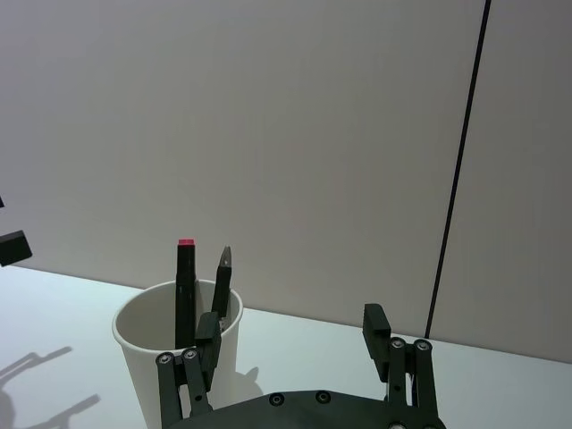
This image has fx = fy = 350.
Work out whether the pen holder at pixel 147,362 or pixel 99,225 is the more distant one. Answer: pixel 99,225
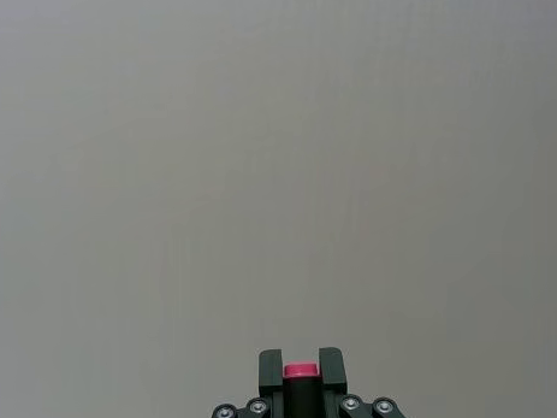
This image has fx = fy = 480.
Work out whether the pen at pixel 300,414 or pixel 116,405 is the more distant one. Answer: pixel 116,405
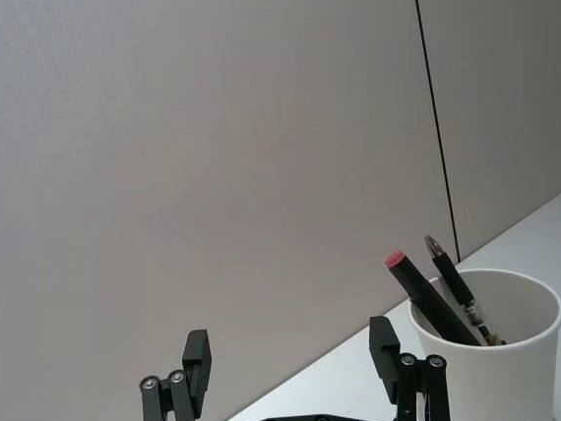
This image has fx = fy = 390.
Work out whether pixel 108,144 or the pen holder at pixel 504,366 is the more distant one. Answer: pixel 108,144
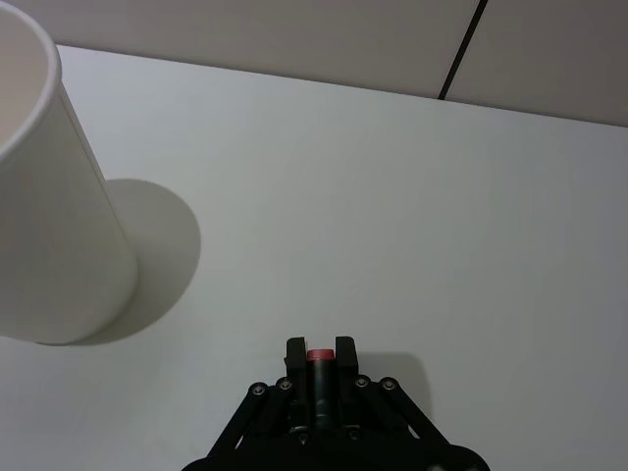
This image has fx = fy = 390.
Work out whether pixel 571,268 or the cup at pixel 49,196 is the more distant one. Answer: pixel 571,268
